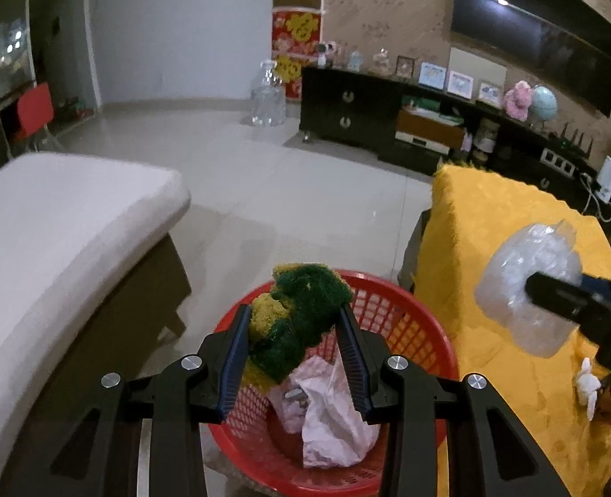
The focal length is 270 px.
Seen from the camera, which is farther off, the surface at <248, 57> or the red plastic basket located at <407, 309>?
surface at <248, 57>
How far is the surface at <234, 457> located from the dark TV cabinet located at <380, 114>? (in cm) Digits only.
139
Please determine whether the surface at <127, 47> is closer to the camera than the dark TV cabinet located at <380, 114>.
No
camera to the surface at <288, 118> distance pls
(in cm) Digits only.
175
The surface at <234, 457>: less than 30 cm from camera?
Yes
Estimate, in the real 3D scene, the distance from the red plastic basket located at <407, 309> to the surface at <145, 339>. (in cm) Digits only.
45
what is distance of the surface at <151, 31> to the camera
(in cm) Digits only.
158
